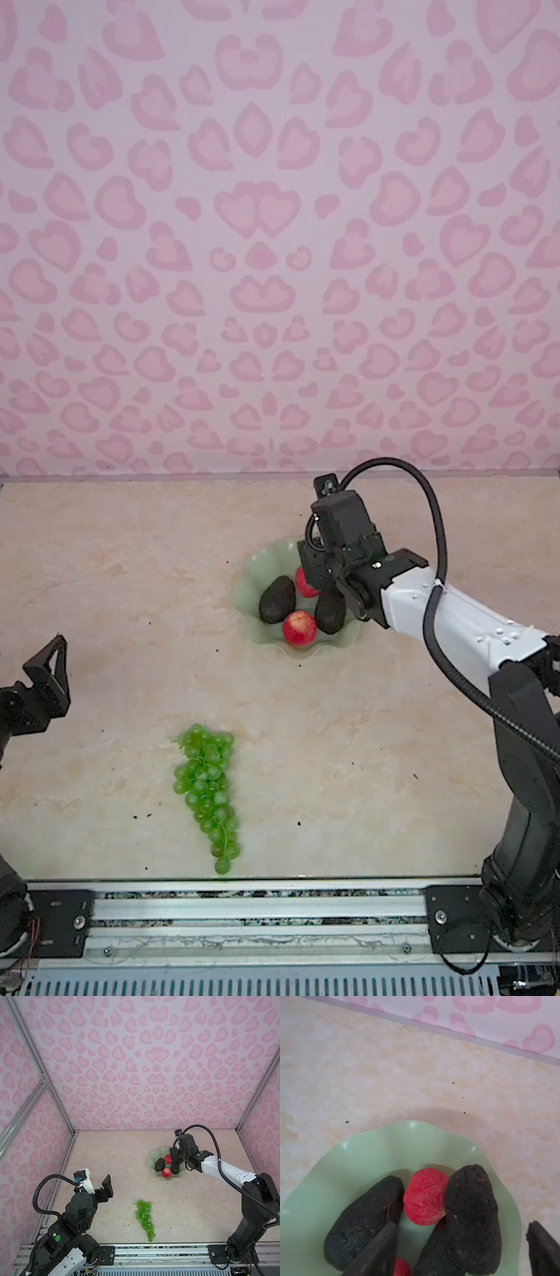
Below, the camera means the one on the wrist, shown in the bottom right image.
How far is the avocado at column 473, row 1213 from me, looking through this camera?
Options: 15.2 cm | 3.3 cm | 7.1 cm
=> 15.2 cm
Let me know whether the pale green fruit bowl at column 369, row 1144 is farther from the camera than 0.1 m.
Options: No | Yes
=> Yes
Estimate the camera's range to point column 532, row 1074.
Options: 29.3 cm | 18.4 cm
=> 29.3 cm
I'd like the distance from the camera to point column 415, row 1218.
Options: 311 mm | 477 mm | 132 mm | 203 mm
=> 203 mm
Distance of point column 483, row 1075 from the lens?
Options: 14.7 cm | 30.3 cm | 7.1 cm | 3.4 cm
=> 30.3 cm
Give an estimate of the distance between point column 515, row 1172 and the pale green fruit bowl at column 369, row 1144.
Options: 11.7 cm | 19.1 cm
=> 19.1 cm
